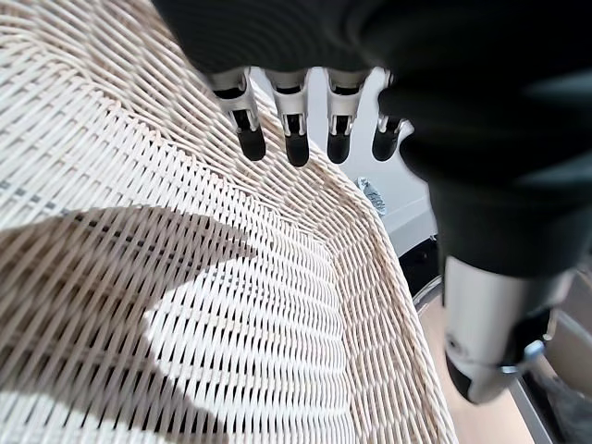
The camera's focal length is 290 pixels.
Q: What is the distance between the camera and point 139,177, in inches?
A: 6.5
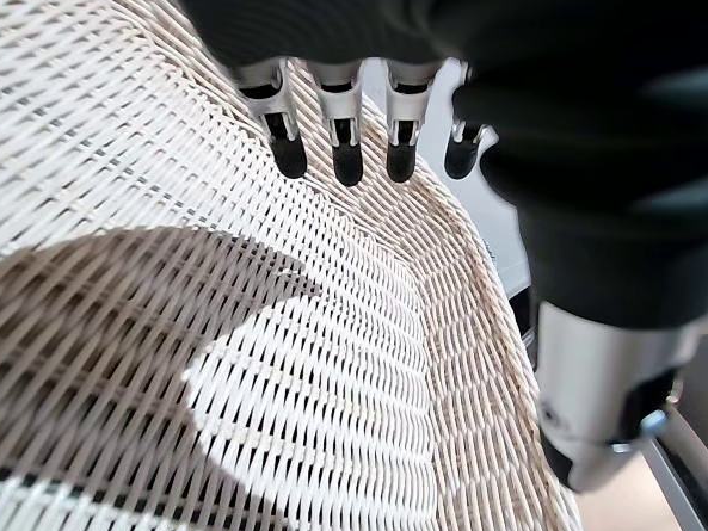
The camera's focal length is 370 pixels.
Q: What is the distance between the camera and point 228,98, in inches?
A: 8.8
